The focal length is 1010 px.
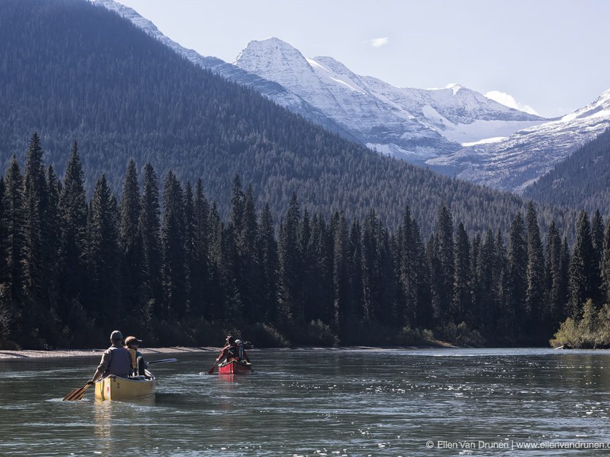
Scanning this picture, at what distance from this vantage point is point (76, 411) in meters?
37.6

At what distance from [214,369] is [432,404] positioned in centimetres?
2370

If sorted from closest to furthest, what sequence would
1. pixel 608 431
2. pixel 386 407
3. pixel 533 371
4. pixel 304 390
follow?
pixel 608 431, pixel 386 407, pixel 304 390, pixel 533 371

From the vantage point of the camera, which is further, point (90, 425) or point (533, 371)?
point (533, 371)

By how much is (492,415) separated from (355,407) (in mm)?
5932

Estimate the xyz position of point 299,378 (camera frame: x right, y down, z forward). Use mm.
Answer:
(-310, 8669, 58406)

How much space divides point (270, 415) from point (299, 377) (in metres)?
22.1

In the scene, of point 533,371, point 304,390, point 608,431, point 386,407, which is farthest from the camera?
point 533,371

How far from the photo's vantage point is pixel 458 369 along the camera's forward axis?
70.8m

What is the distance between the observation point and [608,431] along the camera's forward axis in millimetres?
32476

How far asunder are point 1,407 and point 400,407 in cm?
1542

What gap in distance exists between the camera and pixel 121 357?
39272 mm

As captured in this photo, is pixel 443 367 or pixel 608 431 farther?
pixel 443 367

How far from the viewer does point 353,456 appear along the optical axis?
89.6 ft

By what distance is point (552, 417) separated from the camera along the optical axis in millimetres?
36687

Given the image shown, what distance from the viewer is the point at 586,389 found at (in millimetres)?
49989

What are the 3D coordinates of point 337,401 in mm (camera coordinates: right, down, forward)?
(1367, 7380, 43016)

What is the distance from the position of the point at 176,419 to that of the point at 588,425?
14158 mm

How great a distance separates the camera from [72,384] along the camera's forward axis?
49853mm

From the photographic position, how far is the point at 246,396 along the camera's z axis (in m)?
45.3

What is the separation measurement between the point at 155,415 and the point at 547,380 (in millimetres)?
28085

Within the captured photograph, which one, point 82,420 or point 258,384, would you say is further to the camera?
point 258,384

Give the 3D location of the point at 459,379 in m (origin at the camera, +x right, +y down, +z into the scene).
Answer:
(8.88, 8.68, 58.34)
